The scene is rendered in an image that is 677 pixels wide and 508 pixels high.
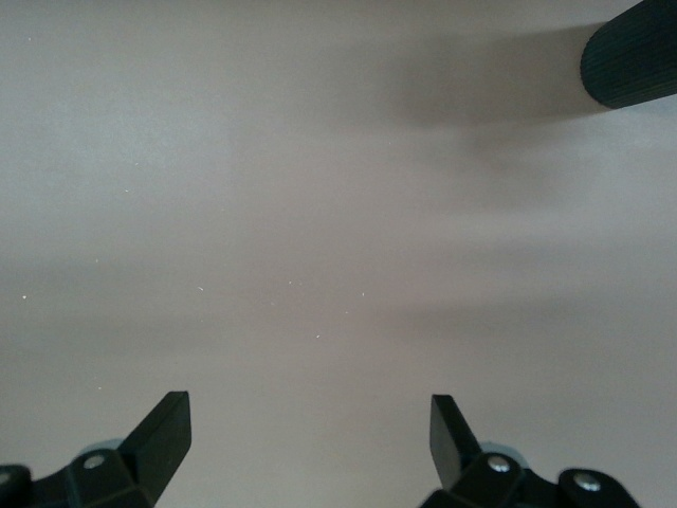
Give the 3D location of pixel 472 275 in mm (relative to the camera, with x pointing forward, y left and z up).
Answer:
(507, -162, -25)

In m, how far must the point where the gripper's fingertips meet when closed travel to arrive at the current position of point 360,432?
0.425

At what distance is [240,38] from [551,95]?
1.177 ft

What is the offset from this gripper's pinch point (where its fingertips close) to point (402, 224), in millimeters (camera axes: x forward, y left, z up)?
(330, -85, 97)

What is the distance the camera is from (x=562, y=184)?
48.6cm

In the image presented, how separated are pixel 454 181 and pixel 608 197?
0.190 metres

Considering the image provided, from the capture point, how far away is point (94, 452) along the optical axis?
11.0 cm

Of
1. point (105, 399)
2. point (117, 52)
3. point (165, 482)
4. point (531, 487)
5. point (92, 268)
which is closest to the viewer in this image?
point (531, 487)

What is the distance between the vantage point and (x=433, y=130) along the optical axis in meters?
0.473

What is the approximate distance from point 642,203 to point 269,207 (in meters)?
0.452

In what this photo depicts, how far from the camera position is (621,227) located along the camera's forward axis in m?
0.497

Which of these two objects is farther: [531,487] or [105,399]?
[105,399]

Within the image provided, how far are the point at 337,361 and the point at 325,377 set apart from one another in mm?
28

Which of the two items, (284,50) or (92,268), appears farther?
(92,268)

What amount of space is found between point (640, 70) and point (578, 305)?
274mm

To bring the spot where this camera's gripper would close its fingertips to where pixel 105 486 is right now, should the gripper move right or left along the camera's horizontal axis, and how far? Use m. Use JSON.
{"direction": "left", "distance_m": 0.046}

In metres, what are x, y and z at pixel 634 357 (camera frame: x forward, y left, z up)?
(0.531, -0.384, -0.133)

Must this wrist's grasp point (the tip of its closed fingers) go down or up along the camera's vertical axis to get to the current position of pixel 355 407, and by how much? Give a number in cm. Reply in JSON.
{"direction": "down", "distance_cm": 14.2}

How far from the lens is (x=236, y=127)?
18.49 inches

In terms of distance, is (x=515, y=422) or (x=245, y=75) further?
(x=515, y=422)

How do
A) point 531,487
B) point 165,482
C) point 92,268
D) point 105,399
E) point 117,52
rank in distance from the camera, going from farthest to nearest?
point 105,399, point 92,268, point 117,52, point 165,482, point 531,487

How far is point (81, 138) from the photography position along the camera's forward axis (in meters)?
0.470

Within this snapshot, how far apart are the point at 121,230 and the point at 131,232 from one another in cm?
1.3

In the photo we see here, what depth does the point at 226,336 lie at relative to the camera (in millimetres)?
519

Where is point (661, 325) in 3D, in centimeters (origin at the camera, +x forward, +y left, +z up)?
(52.3, -41.3, -9.0)

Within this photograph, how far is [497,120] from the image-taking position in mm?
471

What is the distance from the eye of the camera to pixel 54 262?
1.634ft
